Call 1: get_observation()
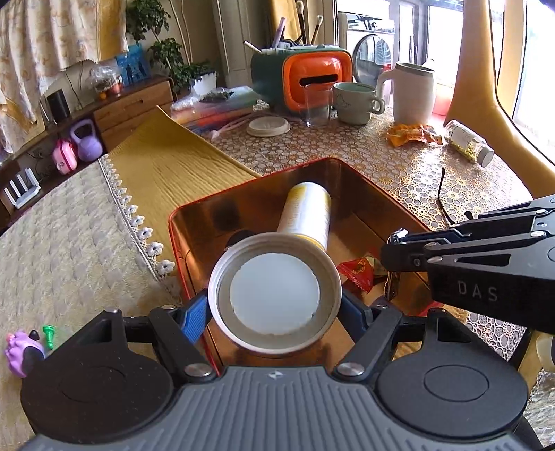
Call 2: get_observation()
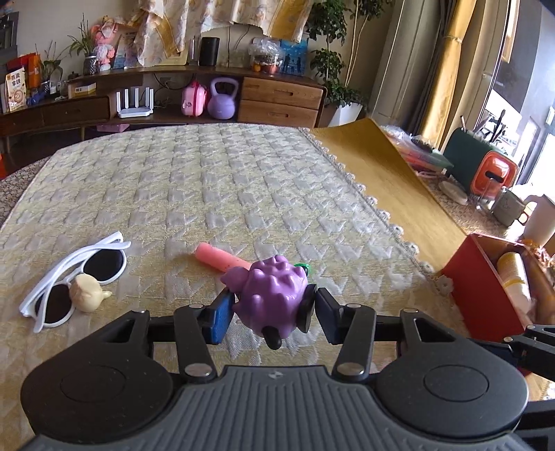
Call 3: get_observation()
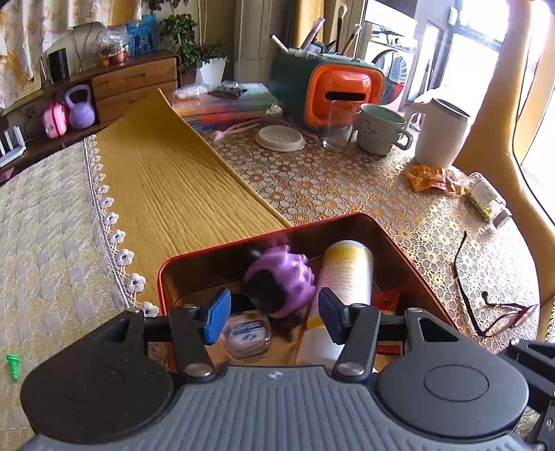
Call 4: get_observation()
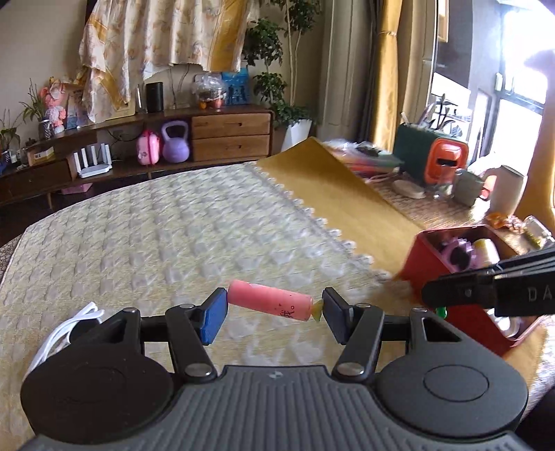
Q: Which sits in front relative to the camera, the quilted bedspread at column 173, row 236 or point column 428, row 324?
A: point column 428, row 324
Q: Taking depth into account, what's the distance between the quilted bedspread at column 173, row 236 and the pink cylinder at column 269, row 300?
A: 24.8 centimetres
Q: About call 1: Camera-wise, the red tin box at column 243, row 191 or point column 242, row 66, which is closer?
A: the red tin box at column 243, row 191
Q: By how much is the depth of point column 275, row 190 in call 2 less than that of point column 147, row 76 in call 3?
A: 78.1 centimetres
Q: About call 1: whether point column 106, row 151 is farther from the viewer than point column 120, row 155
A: yes
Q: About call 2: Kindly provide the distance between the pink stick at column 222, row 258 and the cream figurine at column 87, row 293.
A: 11.6 centimetres
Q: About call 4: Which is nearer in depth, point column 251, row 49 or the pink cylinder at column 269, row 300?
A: the pink cylinder at column 269, row 300
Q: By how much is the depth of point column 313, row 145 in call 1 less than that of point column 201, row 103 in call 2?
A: 97.7 centimetres
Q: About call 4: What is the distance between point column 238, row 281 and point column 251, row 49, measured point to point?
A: 171.1 centimetres
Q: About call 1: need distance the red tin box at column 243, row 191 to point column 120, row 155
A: 40.3 centimetres
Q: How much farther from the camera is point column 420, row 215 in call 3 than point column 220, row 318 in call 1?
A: 20.1 centimetres
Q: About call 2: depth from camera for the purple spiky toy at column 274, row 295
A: 12.5 centimetres
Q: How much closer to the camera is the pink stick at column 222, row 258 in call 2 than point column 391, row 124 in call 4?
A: 127.1 centimetres
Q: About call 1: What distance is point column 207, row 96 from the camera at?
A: 48.3 centimetres
